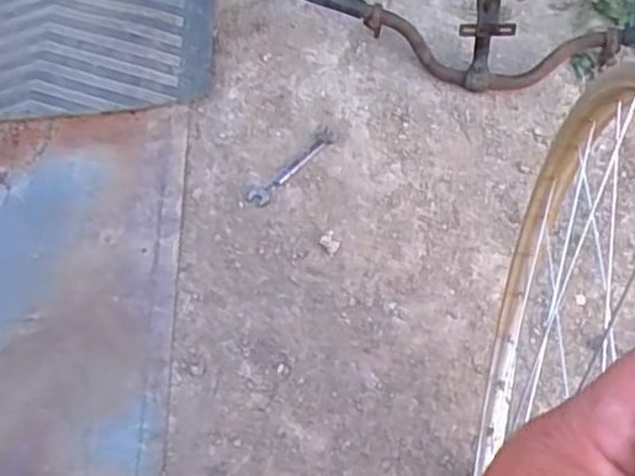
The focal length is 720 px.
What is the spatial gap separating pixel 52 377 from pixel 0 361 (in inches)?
2.63

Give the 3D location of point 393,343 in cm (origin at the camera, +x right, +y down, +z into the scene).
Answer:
(8.8, 12.1, 82.1)

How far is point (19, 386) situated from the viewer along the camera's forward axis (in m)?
0.818

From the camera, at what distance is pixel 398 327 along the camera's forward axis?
0.829m

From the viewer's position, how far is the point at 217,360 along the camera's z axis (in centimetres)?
82.2

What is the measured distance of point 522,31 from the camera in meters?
1.034

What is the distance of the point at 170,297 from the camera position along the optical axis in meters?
0.858

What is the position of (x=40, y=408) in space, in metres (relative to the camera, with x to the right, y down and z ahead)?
(-0.309, 0.191, 0.809)

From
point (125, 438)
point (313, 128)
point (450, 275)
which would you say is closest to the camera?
point (125, 438)

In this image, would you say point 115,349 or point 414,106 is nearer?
point 115,349

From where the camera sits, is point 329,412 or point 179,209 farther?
point 179,209

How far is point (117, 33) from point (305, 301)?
0.494 m

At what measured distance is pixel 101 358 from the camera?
32.66 inches

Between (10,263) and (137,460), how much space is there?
30.0cm

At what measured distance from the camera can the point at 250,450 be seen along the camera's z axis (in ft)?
2.527

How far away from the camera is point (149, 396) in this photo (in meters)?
0.794

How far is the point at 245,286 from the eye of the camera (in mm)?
870

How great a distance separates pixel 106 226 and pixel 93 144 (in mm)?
125

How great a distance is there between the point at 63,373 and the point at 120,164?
0.280m

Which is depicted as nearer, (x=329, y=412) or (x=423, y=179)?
(x=329, y=412)

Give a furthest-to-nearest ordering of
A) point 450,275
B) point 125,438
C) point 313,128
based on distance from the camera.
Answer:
1. point 313,128
2. point 450,275
3. point 125,438

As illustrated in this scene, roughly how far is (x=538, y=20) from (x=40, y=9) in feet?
2.374

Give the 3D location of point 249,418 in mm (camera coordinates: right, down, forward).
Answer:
(-74, 198, 787)
